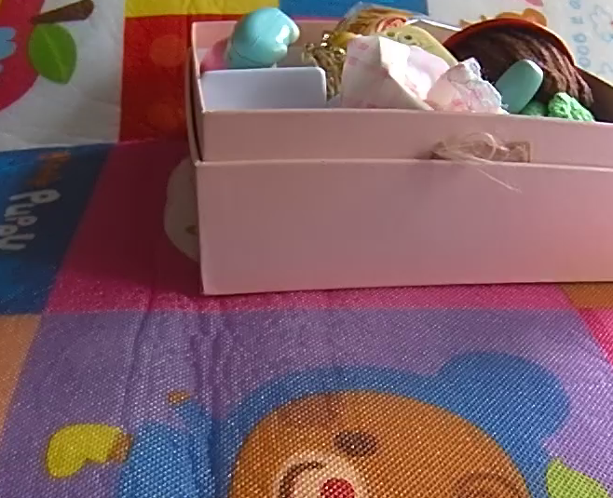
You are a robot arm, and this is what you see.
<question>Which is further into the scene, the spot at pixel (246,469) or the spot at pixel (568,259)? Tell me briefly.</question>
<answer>The spot at pixel (568,259) sits farther back.</answer>
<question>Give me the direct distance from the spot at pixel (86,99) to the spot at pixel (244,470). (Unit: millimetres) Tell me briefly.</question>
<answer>Just about 312 millimetres.</answer>
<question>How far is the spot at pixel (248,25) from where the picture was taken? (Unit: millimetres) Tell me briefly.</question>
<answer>Estimated at 328 millimetres.</answer>
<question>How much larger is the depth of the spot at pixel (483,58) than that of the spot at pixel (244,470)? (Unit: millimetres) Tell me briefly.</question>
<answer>I'd say 143 millimetres.</answer>
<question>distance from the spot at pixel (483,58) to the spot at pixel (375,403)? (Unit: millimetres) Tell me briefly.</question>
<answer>That's roughly 190 millimetres.</answer>
